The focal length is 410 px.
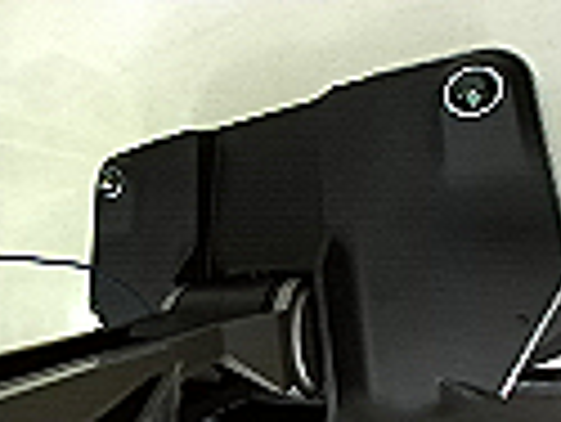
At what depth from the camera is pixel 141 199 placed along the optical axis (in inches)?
25.39

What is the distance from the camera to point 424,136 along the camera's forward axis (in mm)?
469

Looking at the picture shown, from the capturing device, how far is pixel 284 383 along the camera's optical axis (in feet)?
1.28

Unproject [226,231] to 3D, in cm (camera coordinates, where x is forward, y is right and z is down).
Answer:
(60.0, -8.1, 3.0)

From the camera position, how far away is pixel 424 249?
0.45 metres

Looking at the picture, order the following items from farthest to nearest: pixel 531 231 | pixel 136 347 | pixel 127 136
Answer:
pixel 127 136
pixel 531 231
pixel 136 347

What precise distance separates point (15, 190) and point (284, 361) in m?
1.20

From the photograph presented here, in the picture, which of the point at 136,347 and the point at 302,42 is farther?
the point at 302,42

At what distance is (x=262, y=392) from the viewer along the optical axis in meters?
0.40

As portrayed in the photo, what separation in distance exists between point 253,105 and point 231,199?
353 mm

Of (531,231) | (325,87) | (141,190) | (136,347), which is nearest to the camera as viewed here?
(136,347)

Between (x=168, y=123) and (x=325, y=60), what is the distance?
40.3 cm

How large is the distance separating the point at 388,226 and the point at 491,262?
4.15 inches

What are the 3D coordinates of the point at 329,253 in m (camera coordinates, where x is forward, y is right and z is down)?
(0.477, 0.056, 0.049)

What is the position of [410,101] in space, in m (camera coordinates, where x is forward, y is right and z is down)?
(0.478, 0.147, -0.126)

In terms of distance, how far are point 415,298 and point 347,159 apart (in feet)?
0.57

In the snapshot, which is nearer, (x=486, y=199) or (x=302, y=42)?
(x=486, y=199)

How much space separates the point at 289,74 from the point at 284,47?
2.44 inches

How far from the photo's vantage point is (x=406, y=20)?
30.56 inches

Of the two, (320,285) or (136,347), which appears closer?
(136,347)

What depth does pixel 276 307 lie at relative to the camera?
403 millimetres

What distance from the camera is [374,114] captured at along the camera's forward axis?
19.29 inches

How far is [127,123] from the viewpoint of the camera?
3.400ft
